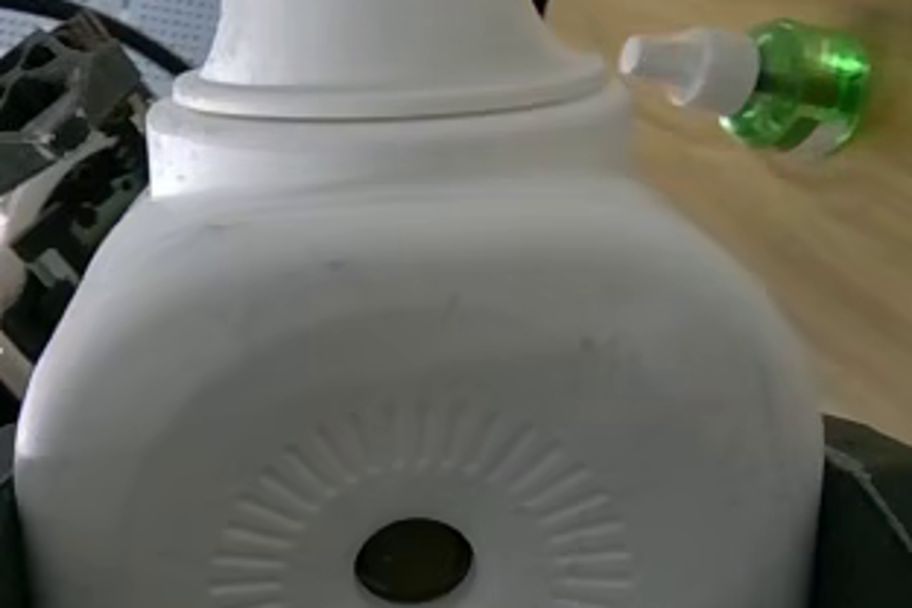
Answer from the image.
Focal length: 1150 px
What is the true length of the white cap near (711,68), not its size in pixels?
Answer: 0.046 metres
Give your best guess for how wide the white cap near (711,68) is.
Answer: 0.024 metres
Determine the length of the green liquid bottle.
Answer: 0.086 metres
Checking: how far is the green liquid bottle from my camera right now?
Answer: 0.390 metres
What would you say the width of the green liquid bottle is?
Answer: 0.036 metres
What depth does the camera see the white cap near (711,68) at?
Answer: 0.387 metres
